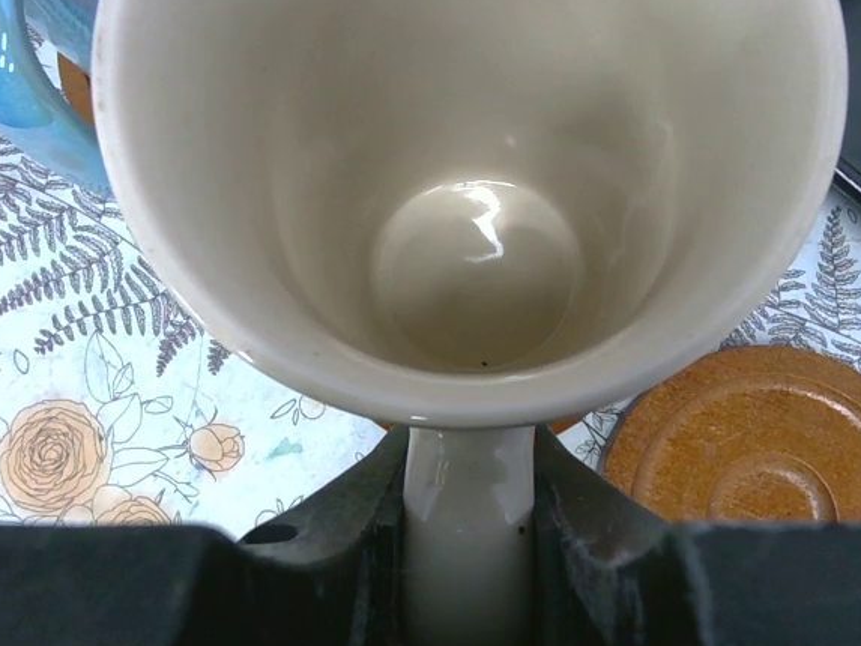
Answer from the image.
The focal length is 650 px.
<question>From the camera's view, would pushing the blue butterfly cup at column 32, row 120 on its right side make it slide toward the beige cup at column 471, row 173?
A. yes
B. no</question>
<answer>B</answer>
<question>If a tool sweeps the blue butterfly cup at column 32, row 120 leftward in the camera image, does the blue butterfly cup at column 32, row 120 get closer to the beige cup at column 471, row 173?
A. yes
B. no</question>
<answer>B</answer>
